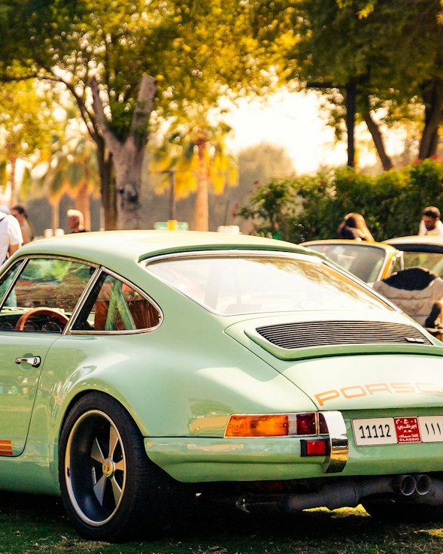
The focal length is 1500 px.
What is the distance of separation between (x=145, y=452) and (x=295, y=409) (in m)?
0.70

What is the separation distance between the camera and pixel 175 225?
96.3 ft

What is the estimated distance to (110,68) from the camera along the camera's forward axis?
42486 mm

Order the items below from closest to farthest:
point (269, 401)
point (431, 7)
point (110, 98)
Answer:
point (269, 401) → point (431, 7) → point (110, 98)

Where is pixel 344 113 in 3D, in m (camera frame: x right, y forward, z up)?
(3.49, 42.93, 4.67)

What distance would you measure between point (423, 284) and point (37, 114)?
122 feet

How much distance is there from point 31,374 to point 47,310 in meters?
0.46

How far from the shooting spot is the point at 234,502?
6581 mm

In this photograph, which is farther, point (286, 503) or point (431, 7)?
point (431, 7)

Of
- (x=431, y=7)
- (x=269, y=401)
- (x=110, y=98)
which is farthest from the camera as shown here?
(x=110, y=98)

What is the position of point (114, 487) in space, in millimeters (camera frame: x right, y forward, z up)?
(-475, 6652, -937)

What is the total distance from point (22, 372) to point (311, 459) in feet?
5.70

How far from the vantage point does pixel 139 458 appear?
21.1ft

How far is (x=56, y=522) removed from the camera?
7.40 m

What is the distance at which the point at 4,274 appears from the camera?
797 centimetres

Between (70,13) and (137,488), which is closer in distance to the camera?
(137,488)

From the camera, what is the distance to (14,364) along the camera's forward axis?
7334mm

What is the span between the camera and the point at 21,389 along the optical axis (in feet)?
23.8

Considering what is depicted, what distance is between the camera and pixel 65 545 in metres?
6.68

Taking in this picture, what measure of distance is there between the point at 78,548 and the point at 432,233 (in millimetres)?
13908

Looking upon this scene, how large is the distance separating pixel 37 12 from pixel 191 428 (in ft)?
114

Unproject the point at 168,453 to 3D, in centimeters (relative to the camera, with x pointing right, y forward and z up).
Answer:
(-22, 635, -75)
